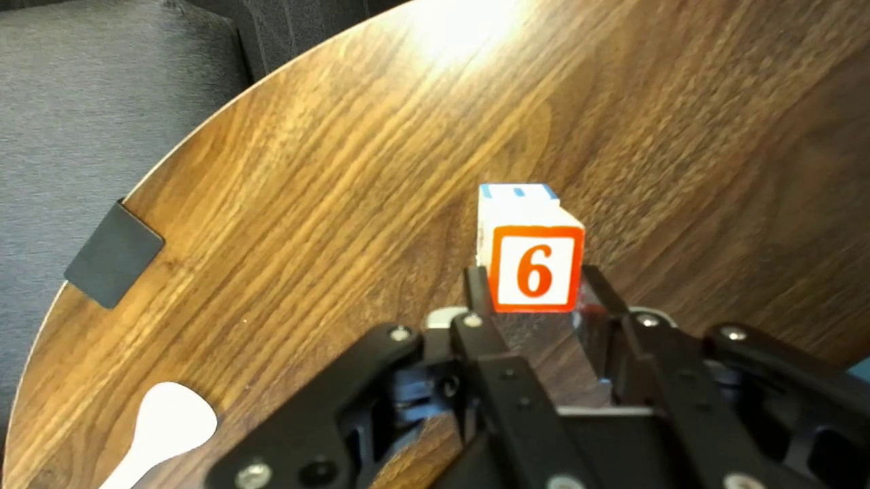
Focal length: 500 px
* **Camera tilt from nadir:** 18°
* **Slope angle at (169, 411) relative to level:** 10°
